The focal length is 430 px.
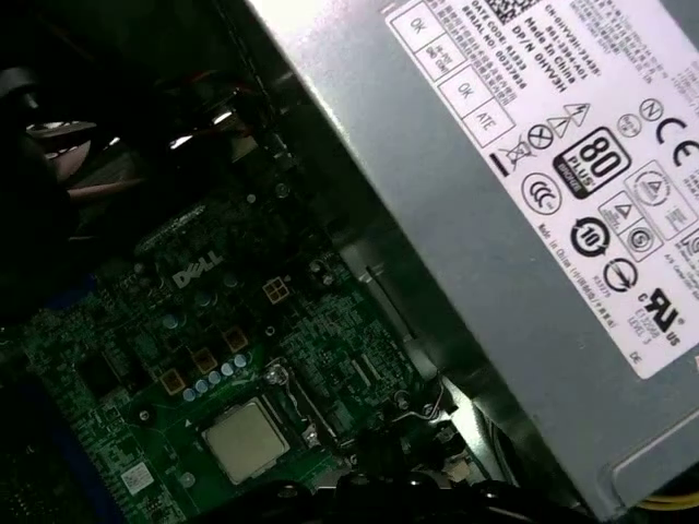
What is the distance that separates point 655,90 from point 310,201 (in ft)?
0.535

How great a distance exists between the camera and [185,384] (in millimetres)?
206

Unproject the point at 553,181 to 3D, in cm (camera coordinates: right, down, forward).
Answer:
(3.6, -1.5, 7.5)

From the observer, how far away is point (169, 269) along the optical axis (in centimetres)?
21.8

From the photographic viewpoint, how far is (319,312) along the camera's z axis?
0.709 feet

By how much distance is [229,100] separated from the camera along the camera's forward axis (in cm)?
18.4

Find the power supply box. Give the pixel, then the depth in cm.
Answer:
(470, 218), 7.5 cm

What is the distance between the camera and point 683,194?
0.245 feet

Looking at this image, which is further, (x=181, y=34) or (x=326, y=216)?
(x=326, y=216)

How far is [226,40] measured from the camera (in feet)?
0.467

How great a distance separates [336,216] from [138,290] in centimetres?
10.7

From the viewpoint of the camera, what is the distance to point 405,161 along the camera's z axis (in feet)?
0.249

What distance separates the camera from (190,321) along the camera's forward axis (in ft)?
0.709

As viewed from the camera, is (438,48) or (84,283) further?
(84,283)

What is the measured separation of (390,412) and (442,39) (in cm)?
17.6

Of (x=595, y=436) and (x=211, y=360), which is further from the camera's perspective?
(x=211, y=360)

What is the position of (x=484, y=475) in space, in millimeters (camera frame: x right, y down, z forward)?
(67, 104, 215)

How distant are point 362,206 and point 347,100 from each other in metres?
0.031
